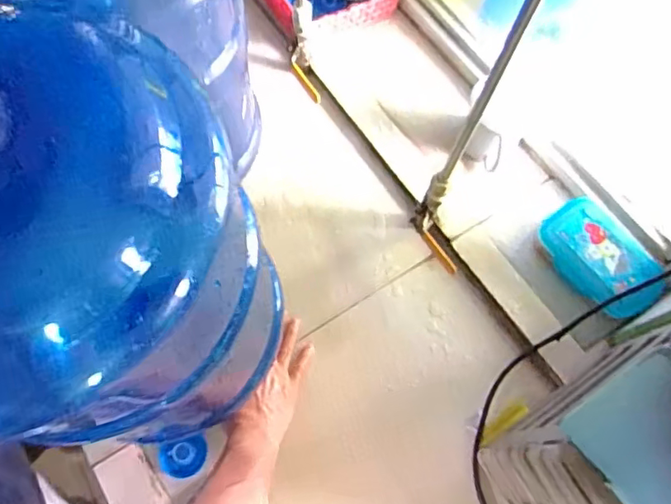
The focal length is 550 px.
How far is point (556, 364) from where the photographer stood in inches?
27.17

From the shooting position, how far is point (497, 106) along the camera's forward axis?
0.793 meters

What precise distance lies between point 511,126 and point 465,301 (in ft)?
0.895

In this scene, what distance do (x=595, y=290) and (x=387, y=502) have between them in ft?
1.216

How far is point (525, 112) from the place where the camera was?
2.639 ft

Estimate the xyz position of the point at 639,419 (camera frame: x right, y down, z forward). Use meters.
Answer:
(0.225, 0.124, 0.412)

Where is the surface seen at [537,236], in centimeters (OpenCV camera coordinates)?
(27.7, -2.1, 76.0)

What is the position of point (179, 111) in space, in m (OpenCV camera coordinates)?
(-0.097, -0.087, 0.337)

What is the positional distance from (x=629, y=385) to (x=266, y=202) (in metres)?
0.513

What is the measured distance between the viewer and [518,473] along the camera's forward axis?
54.8 cm

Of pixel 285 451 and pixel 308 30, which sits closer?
pixel 285 451

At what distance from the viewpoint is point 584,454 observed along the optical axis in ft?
1.338

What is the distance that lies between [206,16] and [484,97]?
0.886 ft

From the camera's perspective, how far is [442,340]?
0.711m

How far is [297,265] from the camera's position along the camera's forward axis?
0.744 meters

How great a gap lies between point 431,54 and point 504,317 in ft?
1.440

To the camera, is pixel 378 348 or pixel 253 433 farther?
pixel 378 348

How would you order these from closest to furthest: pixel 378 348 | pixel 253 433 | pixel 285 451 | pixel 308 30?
1. pixel 253 433
2. pixel 285 451
3. pixel 378 348
4. pixel 308 30

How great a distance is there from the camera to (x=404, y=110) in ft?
2.726

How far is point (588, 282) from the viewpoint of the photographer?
2.345 feet

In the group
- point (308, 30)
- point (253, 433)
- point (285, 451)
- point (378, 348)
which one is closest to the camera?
point (253, 433)
